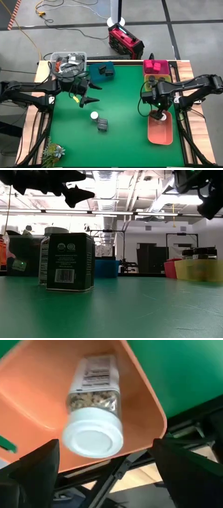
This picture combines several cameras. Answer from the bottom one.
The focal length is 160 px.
Operator: does the gripper's pointing line pass within 0.05m of the white-capped jar located at (94, 409)
A) No
B) Yes
Robot: B)
Operator: How far should I advance the hand so its fingertips are level with the white-capped jar located at (94, 409)? No need to be exact.
Robot: 0.01m
